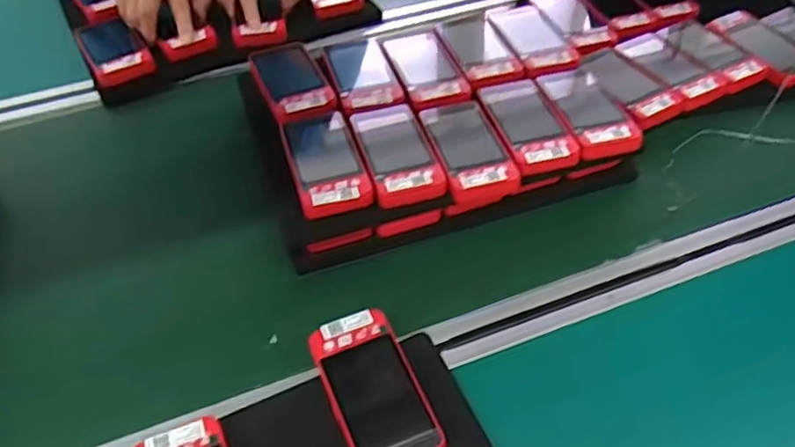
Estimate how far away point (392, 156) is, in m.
0.59
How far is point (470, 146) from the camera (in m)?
0.59
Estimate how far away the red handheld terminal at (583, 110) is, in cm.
63.9
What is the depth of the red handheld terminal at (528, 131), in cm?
62.1
